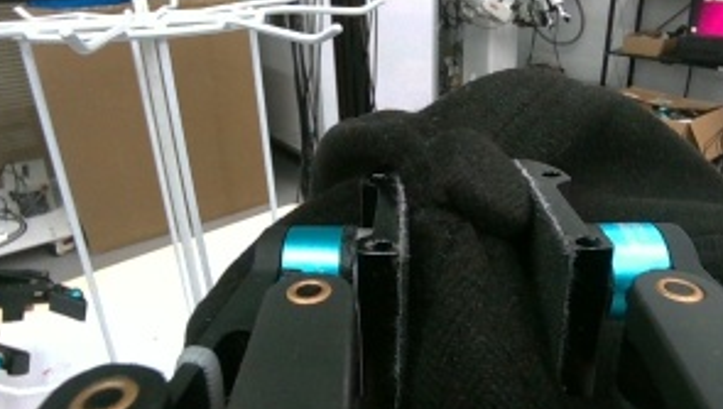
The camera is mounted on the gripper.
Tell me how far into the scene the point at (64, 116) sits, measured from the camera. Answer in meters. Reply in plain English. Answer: Looking through the camera, the point at (64, 116) is about 1.95 m away.
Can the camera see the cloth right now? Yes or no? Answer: Yes
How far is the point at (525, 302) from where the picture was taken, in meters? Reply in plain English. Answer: The point at (525, 302) appears at a camera distance of 0.08 m.
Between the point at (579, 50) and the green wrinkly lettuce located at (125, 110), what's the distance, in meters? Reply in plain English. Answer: I don't see any green wrinkly lettuce in this image.
